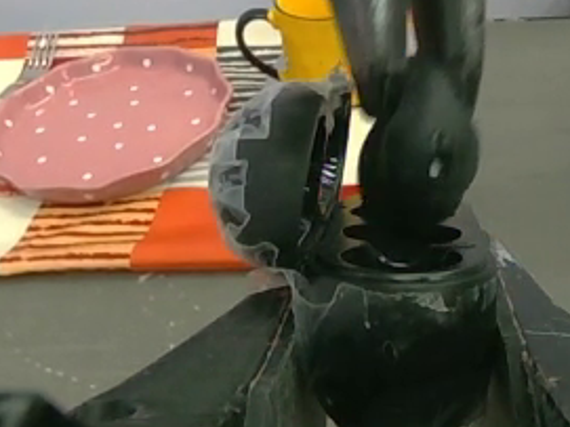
What's the z-distance of the black charging case at (396,360) from the camera? In cm, please.
Answer:
9.2 centimeters
Is the pink plate at (108,120) less than 140 centimeters away from where the picture was taken? Answer yes or no.
Answer:
Yes
the depth at the yellow mug at (297,24)? In cm, please.
Answer:
62.1 centimeters
Assess if the small black rounded earbud at (425,150) is at a larger distance from the camera than the spot at pixel (202,131). Answer yes or no.
Answer:
No
Which of the spot at pixel (137,7) and the spot at pixel (17,287) is at the front, depth-wise?
Answer:
The spot at pixel (17,287)
How far apart, point to point, are the pink plate at (108,120) and the yellow mug at (297,24)? In cm, please.
Answer:
18.0 centimeters
